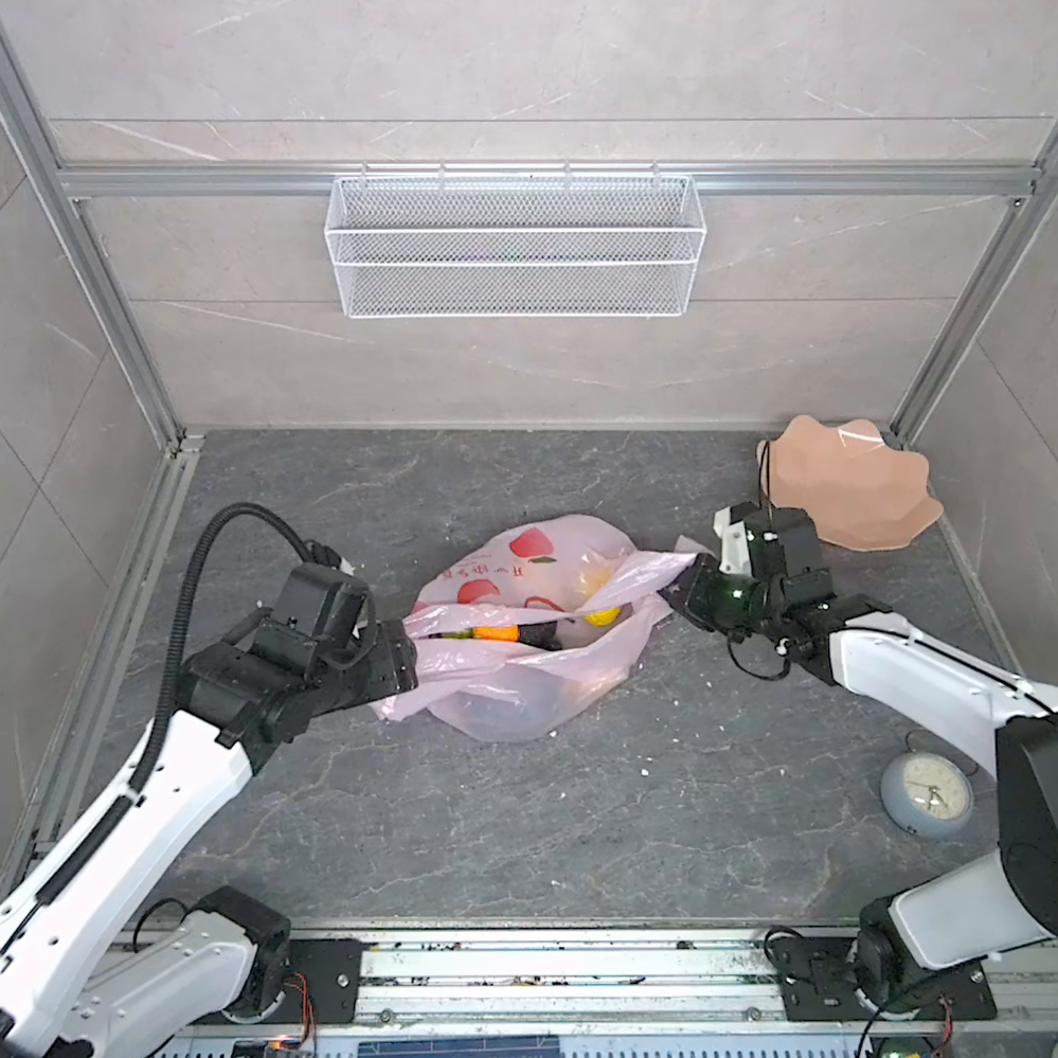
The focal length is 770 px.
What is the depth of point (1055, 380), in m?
0.95
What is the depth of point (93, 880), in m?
0.43
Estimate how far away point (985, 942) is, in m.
0.56
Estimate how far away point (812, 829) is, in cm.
84.9
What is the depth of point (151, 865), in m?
0.46
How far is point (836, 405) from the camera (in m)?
1.23
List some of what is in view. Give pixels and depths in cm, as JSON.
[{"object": "white wire mesh basket", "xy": [615, 258], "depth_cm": 95.1}]
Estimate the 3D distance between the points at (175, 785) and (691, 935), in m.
0.57
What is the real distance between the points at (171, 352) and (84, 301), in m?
0.14
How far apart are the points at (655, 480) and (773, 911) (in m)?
0.59
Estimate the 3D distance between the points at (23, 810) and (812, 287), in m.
1.20
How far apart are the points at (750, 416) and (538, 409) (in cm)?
34.5
